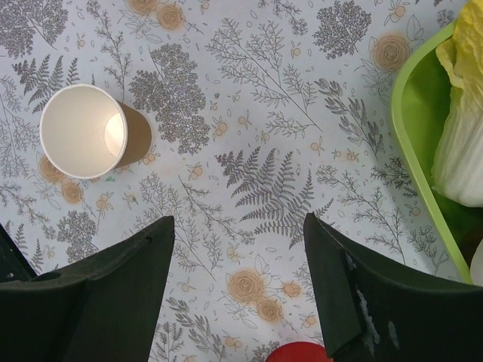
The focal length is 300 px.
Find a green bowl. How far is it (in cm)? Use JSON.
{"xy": [419, 98], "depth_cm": 31.5}
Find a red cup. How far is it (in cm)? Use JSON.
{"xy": [297, 351], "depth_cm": 35.3}
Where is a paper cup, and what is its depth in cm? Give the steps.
Location: (93, 135)
Edges: (67, 174), (114, 99)
Apparent span = sqrt((114 - 67)^2 + (174 - 99)^2) = 89 px
Actual span: about 9.3 cm
Depth = focal length * actual span / apparent span = 300 * 9.3 / 89 = 31.3 cm
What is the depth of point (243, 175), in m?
0.351
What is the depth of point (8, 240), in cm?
40.4
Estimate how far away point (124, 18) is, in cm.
34.9
